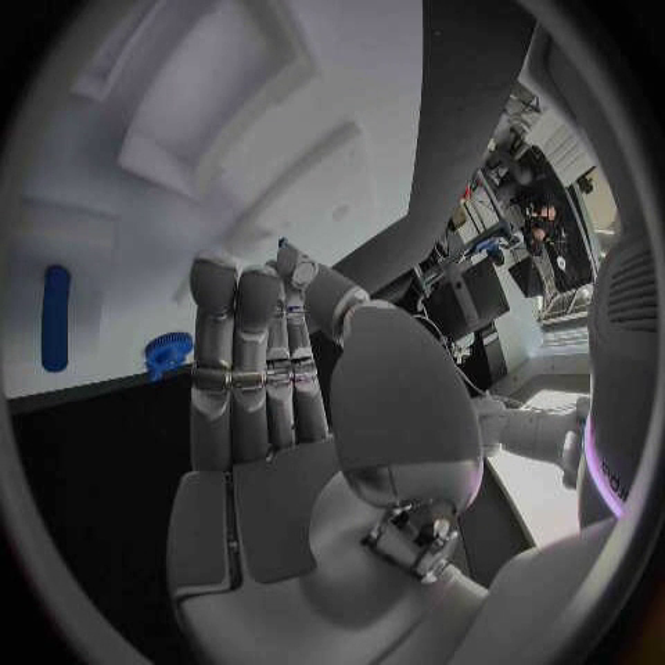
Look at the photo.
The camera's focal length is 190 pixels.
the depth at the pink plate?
I can't tell, because I don't see any pink plate.
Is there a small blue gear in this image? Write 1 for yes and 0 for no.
1
